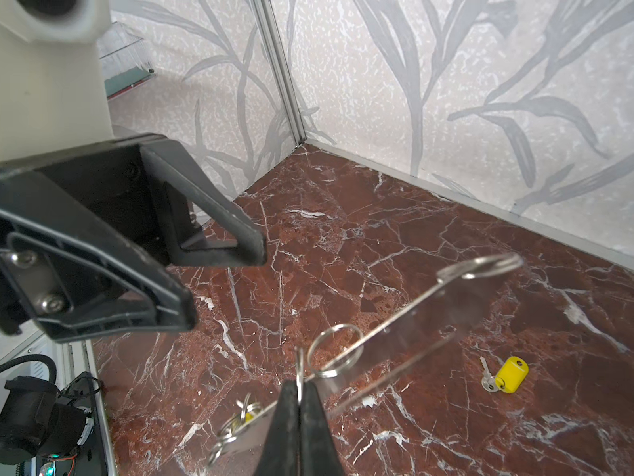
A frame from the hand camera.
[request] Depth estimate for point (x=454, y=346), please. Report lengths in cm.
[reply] Around 39.1 centimetres
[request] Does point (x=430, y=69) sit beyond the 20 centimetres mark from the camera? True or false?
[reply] True
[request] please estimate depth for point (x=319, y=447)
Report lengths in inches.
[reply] Around 2.5 inches
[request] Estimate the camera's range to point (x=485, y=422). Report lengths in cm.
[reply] Around 33.4 centimetres
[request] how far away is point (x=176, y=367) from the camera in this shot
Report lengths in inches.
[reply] Around 18.0 inches
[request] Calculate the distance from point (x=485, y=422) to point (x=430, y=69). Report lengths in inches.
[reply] Around 19.4 inches
